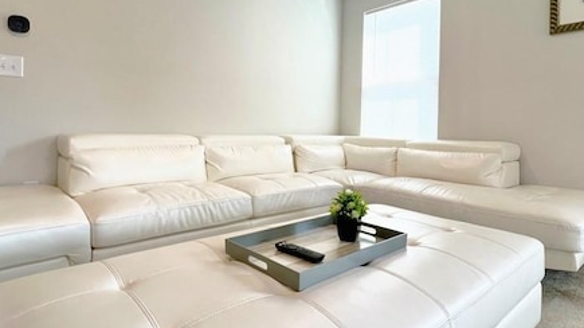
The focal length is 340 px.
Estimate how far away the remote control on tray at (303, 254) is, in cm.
110.6
